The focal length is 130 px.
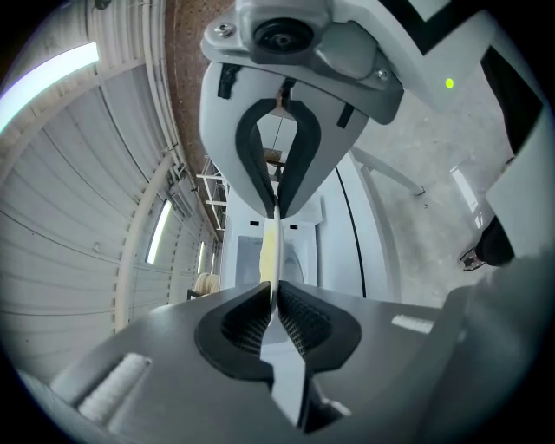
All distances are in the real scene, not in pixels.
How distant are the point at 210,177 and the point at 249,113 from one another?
8.349 ft

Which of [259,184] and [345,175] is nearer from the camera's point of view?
[259,184]

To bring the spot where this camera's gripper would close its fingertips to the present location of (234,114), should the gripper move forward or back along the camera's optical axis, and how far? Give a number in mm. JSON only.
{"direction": "back", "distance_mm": 42}

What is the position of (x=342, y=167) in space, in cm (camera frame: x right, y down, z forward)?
(16.5, -12.3, 28.5)

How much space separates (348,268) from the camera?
24.0 cm

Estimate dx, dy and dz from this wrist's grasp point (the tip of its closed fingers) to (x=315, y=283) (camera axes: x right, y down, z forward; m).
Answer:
(0.094, 0.110, 0.194)

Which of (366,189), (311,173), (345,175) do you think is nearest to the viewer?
(311,173)

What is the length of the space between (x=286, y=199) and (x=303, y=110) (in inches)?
2.88

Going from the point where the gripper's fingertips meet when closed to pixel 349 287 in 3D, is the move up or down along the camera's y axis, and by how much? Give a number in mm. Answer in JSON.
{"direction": "down", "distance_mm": 87}

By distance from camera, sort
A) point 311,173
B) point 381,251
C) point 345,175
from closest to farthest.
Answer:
1. point 311,173
2. point 381,251
3. point 345,175

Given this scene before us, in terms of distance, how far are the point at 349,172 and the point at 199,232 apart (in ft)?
15.13

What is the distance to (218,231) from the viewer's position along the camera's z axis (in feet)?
13.41

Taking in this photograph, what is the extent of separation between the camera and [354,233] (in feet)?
0.79

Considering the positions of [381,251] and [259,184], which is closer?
[259,184]

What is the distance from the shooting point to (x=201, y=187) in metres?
3.16

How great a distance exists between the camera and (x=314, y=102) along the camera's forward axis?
64mm

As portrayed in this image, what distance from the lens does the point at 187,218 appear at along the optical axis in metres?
3.32

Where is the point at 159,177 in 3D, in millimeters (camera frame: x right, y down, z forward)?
(-2074, -743, 1846)

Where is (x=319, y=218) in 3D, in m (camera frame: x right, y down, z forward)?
(0.116, 0.001, 0.329)

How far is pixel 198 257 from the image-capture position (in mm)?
3770

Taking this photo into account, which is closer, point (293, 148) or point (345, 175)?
point (293, 148)

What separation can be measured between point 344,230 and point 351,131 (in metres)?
0.23

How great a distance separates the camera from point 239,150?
0.08 meters

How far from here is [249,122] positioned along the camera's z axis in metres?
0.07

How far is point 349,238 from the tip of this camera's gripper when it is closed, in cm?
20.5

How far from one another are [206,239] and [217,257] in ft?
2.34

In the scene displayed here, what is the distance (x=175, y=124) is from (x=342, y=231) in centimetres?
291.3
